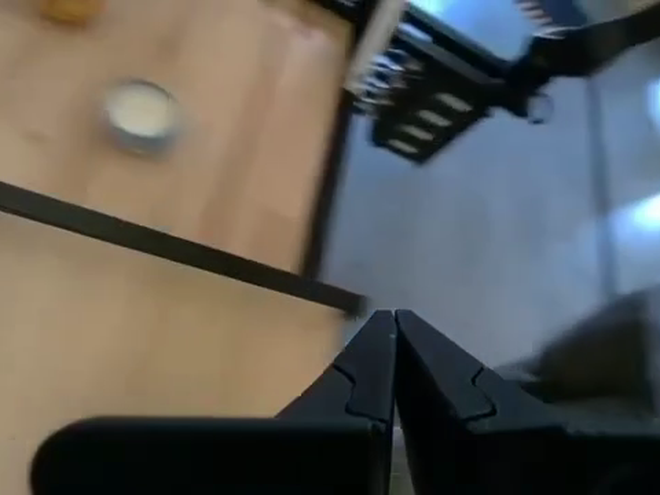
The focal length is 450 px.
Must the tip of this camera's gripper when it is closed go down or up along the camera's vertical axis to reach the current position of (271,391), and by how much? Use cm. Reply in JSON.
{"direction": "down", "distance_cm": 5.9}

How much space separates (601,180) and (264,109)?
224.8cm

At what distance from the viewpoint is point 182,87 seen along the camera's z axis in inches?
17.60

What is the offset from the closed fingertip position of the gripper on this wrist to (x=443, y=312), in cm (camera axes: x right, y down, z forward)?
(37.2, 20.3, 139.1)

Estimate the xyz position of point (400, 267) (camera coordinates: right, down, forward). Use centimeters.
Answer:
(23.9, 6.7, 149.0)

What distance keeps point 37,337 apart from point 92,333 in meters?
0.022

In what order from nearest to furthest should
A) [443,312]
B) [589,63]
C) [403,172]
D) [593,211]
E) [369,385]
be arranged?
1. [369,385]
2. [589,63]
3. [443,312]
4. [403,172]
5. [593,211]

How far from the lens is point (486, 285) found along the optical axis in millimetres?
1624

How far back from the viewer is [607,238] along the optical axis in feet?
6.664

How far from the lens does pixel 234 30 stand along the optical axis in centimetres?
49.6

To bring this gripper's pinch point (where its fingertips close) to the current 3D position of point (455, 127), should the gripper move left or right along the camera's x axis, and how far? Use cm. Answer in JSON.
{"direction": "right", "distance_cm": 18.1}

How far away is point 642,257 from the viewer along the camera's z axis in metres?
2.101

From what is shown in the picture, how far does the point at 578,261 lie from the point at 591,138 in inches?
32.27

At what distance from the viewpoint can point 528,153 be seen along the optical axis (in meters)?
2.011

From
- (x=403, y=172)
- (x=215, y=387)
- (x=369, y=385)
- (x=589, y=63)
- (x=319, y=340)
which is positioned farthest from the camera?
(x=403, y=172)

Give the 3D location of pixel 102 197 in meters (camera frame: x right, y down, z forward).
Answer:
(-0.192, -0.042, 0.384)

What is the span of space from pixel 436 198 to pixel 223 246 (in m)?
1.354

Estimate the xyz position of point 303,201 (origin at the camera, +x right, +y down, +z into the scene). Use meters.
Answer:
(-0.027, -0.048, 0.467)

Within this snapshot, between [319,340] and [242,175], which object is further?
[242,175]

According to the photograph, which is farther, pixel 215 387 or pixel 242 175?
pixel 242 175

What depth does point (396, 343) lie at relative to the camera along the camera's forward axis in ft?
0.282

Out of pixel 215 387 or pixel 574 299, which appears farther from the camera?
pixel 574 299

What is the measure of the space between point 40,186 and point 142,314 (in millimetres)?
210

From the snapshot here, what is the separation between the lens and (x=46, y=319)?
0.213m

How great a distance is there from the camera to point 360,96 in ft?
1.784

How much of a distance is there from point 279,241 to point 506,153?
175.9 cm

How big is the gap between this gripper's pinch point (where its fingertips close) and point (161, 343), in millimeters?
161
